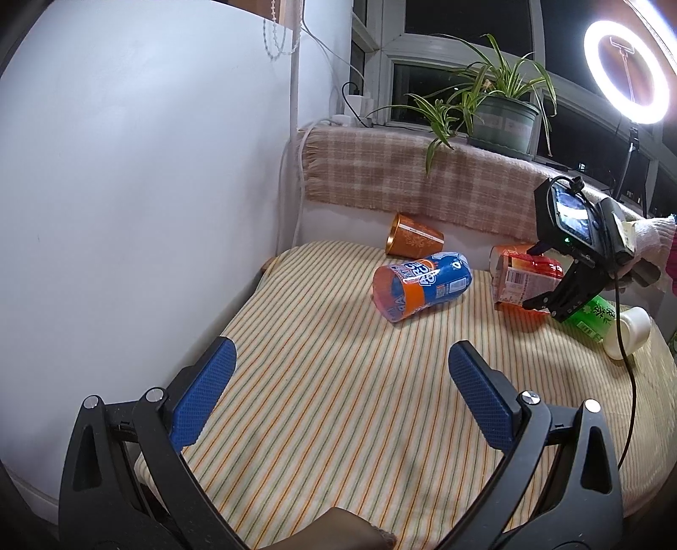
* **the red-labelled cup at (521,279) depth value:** 27.3 centimeters
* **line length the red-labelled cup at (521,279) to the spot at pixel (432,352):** 15.1 centimeters
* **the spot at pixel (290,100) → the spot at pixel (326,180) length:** 15.9 centimeters
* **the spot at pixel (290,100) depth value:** 37.5 centimeters
